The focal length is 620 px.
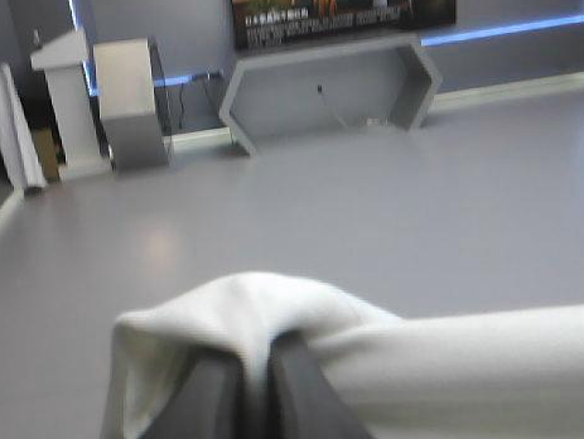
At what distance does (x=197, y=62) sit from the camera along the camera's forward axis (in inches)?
144.46

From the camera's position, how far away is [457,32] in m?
3.761

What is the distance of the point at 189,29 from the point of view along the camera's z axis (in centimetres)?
359.6

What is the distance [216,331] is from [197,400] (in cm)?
2.4

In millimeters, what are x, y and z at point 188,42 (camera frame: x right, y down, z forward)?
(-608, -1045, 3622)

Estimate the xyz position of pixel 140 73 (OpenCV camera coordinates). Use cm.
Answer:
(-84.3, -81.4, 342.0)

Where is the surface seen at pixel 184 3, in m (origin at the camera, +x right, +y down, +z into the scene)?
(-0.617, -1.247, 3.543)

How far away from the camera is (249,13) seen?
3.555 meters

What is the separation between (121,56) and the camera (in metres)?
3.401

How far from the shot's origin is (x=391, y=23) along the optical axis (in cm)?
368.7

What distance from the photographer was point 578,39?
152.88 inches

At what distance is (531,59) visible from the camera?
388.2 centimetres

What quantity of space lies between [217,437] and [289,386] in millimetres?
15

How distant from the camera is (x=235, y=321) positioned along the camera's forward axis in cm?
11.4
